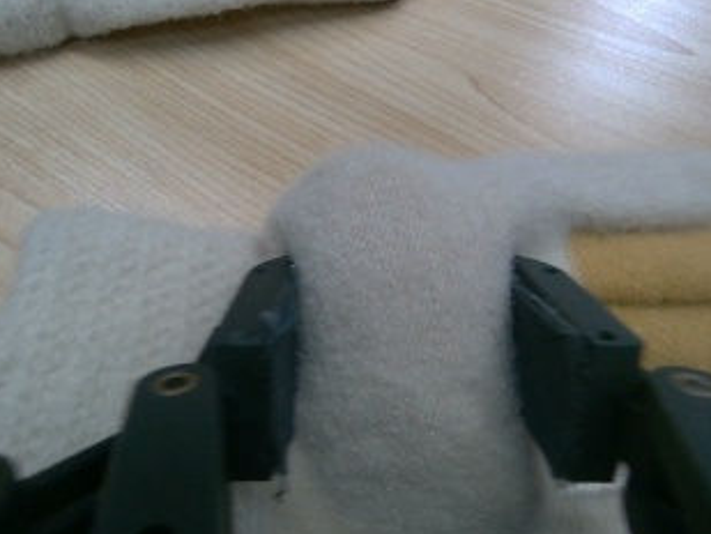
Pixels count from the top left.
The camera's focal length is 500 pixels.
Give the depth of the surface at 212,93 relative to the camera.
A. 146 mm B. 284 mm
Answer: A
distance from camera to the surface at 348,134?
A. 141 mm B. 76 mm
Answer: A
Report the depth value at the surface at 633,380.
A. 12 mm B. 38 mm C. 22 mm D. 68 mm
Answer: D
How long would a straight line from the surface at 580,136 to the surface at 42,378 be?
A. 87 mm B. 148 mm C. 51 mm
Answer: B
